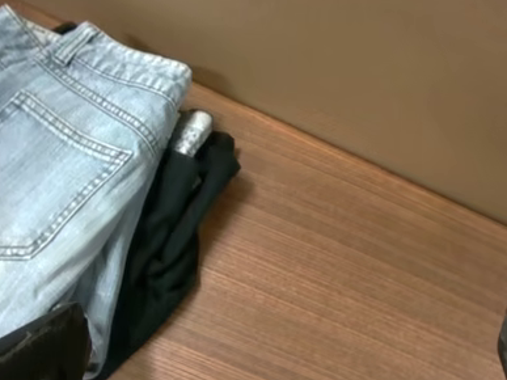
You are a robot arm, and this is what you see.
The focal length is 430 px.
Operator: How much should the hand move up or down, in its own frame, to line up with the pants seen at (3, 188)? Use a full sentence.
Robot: The gripper's vertical error to the pants seen at (3, 188), expressed in its own frame, is 86 mm down.
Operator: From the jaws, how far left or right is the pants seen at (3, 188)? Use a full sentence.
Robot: The sideways correction needed to align the end effector with the pants seen at (3, 188) is 237 mm to the left.
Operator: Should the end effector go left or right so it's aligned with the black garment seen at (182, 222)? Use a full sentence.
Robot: To bring the tool in line with the black garment seen at (182, 222), nudge it left.
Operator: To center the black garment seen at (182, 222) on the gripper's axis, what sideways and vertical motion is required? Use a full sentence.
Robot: Aligning the claw with the black garment seen at (182, 222) in the gripper's own frame takes 100 mm to the left and 127 mm down.
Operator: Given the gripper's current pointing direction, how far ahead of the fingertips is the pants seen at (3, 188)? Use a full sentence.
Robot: Moving straight along its axis, the tool tip reaches the level of the pants seen at (3, 188) after 229 mm.
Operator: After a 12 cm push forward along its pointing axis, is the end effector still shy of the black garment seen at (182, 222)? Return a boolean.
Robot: true
